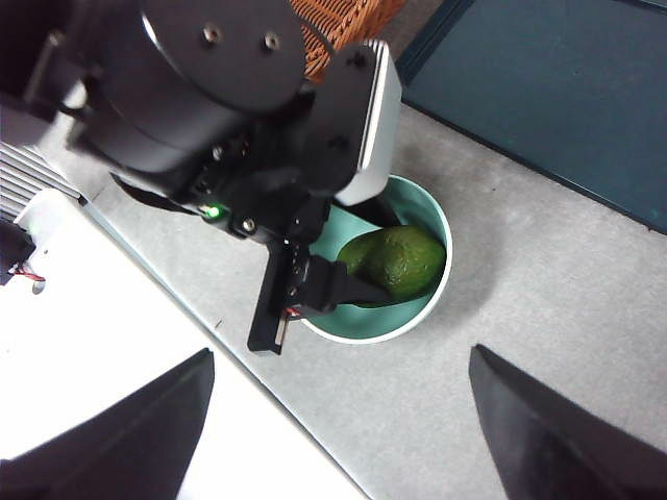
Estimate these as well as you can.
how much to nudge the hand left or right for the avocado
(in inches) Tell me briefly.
Close to 1.5 inches right.

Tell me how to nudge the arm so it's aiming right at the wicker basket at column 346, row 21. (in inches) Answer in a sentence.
I'd say 0.1 inches right and 4.1 inches up.

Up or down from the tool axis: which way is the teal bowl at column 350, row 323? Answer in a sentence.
Move the gripper down.

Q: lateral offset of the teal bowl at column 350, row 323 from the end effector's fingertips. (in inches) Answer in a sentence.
It comes to 0.2 inches right.

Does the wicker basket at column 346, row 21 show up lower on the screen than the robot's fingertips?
No.

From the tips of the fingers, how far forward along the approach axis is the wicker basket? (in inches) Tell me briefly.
Looks like 12.3 inches.

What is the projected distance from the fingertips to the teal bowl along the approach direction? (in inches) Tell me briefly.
The teal bowl: 7.3 inches.

